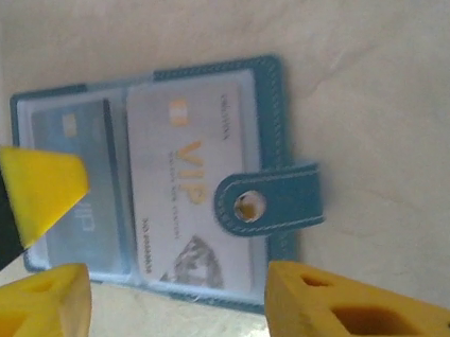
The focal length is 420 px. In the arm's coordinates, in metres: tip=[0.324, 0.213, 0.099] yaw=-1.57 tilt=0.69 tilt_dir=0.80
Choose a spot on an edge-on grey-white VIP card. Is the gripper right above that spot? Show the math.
Edge-on grey-white VIP card: pixel (186, 140)
Spot straight below the gripper: (268, 226)
Gap right in the image ~ -0.038 m
Gap up in the image ~ 0.030 m
Image right, in the arm's axes = (cos(yaw), sin(yaw)) = (cos(-1.57), sin(-1.57)) = (0.001, -1.000)
Image up, in the arm's axes = (-sin(yaw), cos(yaw)) = (1.000, 0.001)
Move = gap right * image right + gap up * image up = -0.038 * (0.001, -1.000) + 0.030 * (1.000, 0.001) = (0.030, 0.038) m
Target = tip + move = (0.324, 0.213) + (0.030, 0.038) = (0.354, 0.251) m
Length of the move = sqrt(0.030**2 + 0.038**2) = 0.048 m
Lined up (within 0.02 m)? 0.048 >= 0.02, so no
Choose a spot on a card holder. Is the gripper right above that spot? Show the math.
Card holder: pixel (219, 116)
Spot straight below the gripper: (268, 226)
Gap right in the image ~ -0.024 m
Gap up in the image ~ 0.040 m
Image right, in the arm's axes = (cos(yaw), sin(yaw)) = (cos(-1.57), sin(-1.57)) = (0.001, -1.000)
Image up, in the arm's axes = (-sin(yaw), cos(yaw)) = (1.000, 0.001)
Move = gap right * image right + gap up * image up = -0.024 * (0.001, -1.000) + 0.040 * (1.000, 0.001) = (0.040, 0.024) m
Target = tip + move = (0.324, 0.213) + (0.040, 0.024) = (0.364, 0.237) m
Length of the move = sqrt(0.040**2 + 0.024**2) = 0.047 m
Lined up (within 0.02 m)? 0.047 >= 0.02, so no
